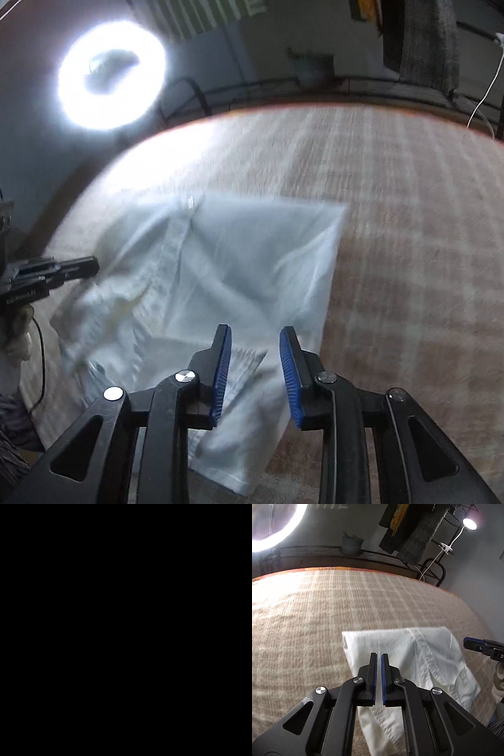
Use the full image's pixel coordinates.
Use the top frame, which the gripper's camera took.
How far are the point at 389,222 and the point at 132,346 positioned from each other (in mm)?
256

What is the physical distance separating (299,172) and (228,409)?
0.237 metres

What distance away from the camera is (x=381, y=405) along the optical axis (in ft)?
0.205

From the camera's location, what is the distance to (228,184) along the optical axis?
277 millimetres

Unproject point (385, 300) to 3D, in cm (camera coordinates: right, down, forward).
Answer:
(9.7, 3.4, 15.3)

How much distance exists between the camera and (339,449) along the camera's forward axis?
44 mm

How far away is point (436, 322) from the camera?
130 millimetres

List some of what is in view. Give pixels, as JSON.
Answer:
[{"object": "ring light", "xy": [112, 75]}]

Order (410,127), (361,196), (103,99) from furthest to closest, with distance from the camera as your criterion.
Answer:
(103,99)
(410,127)
(361,196)

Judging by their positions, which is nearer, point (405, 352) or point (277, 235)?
point (405, 352)

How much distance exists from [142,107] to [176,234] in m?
0.479

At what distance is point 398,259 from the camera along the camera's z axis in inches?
6.55

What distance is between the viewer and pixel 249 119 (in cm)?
37.7

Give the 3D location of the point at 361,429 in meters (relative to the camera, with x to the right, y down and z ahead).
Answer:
(0.032, 0.051, 0.050)

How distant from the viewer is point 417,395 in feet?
0.355

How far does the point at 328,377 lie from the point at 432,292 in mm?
130

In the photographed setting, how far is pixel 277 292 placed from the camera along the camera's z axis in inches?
6.98

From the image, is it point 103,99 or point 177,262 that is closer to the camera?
point 177,262
